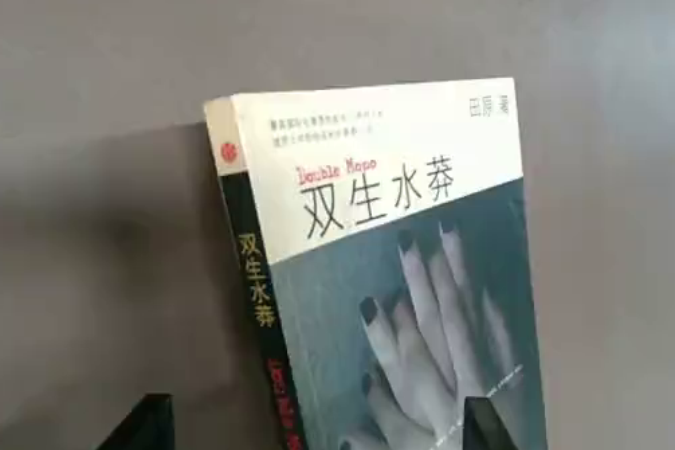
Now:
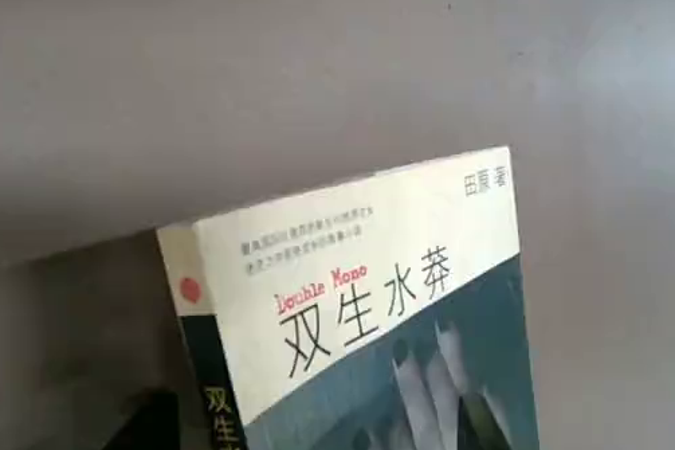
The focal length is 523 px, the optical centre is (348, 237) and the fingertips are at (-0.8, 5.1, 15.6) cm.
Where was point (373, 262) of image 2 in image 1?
[383, 158]
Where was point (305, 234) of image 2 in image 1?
[323, 124]
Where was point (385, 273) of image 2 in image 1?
[393, 170]
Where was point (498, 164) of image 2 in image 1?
[502, 93]
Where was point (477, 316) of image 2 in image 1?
[478, 226]
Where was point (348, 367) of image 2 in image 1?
[359, 243]
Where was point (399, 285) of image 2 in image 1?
[405, 183]
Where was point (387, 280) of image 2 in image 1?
[394, 176]
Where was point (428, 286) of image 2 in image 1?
[433, 190]
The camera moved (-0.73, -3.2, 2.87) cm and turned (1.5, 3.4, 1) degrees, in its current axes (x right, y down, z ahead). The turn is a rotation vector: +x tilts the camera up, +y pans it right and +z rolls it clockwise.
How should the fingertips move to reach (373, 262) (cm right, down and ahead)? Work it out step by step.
In image 1: (383, 158)
Lens distortion: small
With the camera's turn undone = (383, 158) rotated by (-1.5, -3.4, -1) degrees = (351, 172)
Disparity in y = 172 − 262 = -90 px
Pixels from centre = 172 − 237 = -65 px
Depth = (focal length × move down − pixels from centre × move ahead) ÷ disparity = (523 × (-3.2) − (-65) × 2.87) ÷ (-90) = (-1673.6 − (-186.55)) ÷ (-90) = -1487.05 ÷ (-90) = 16.5 cm
Right of the camera = (x − centre x) × depth ÷ focal length = (373 − 348) × 16.5 ÷ 523 = 0.8 cm
Down from the camera = (y − centre y) × depth ÷ focal length = (262 − 237) × 16.5 ÷ 523 = 0.8 cm
From the fingertips = (right, down, depth) − fingertips = (0.8, 0.8, 16.5) − (-0.8, 5.1, 15.6) = (1.6, -4.3, 0.9) cm
Between the fingers? no
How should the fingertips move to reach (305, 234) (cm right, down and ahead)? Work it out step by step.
In image 1: (323, 124)
Lens distortion: small
With the camera's turn undone = (323, 124) rotated by (-1.5, -3.4, -1) degrees = (290, 138)
Disparity in y = 138 − 234 = -96 px
Pixels from centre = 138 − 237 = -99 px
Depth = (focal length × move down − pixels from centre × move ahead) ÷ disparity = (523 × (-3.2) − (-99) × 2.87) ÷ (-96) = (-1673.6 − (-284.13)) ÷ (-96) = -1389.47 ÷ (-96) = 14.5 cm
Right of the camera = (x − centre x) × depth ÷ focal length = (305 − 348) × 14.5 ÷ 523 = -1.2 cm
Down from the camera = (y − centre y) × depth ÷ focal length = (234 − 237) × 14.5 ÷ 523 = -0.1 cm
From the fingertips = (right, down, depth) − fingertips = (-1.2, -0.1, 14.5) − (-0.8, 5.1, 15.6) = (-0.4, -5.2, -1.1) cm
Between the fingers? no
